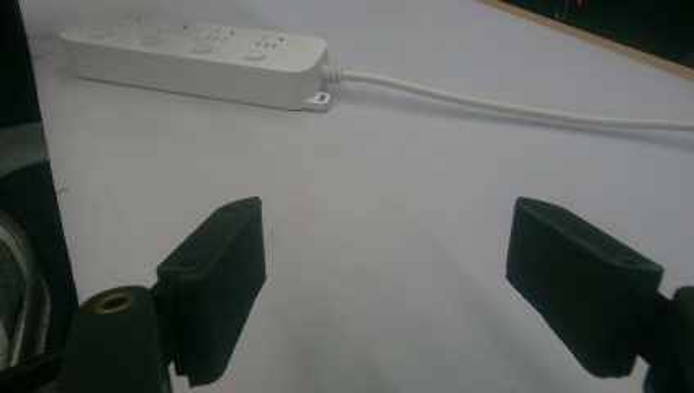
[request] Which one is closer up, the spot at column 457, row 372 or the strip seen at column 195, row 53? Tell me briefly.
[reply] The spot at column 457, row 372.
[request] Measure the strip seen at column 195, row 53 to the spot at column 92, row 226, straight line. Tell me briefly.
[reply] ~0.15 m
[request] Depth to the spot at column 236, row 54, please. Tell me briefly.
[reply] Depth: 0.26 m.
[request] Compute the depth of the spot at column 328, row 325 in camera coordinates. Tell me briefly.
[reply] About 0.15 m from the camera.
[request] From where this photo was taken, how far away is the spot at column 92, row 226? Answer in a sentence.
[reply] It's roughly 0.18 m from the lens.
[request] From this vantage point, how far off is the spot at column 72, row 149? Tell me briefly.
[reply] Maybe 0.22 m.
